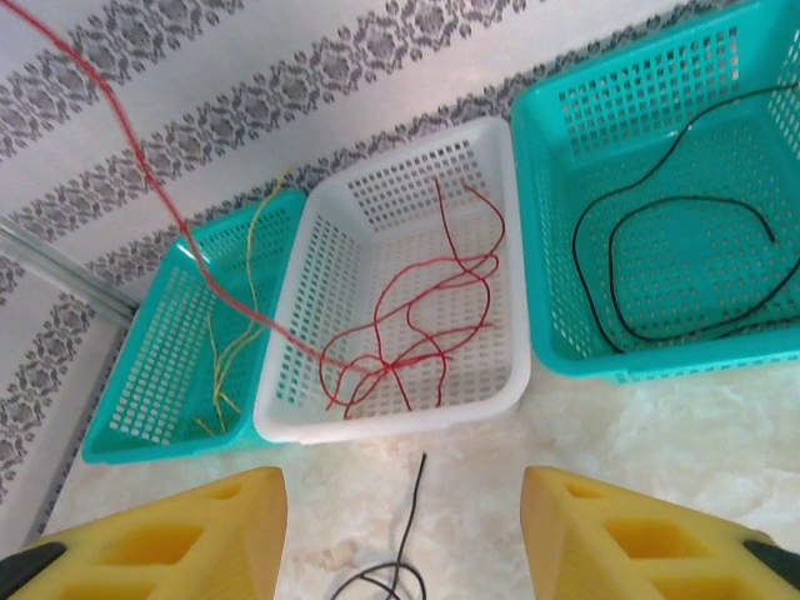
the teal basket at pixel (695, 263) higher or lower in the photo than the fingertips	higher
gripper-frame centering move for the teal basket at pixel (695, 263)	10.6 inches to the right, then 3.4 inches down
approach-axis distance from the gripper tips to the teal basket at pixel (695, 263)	13.6 inches
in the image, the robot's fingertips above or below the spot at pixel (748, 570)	above
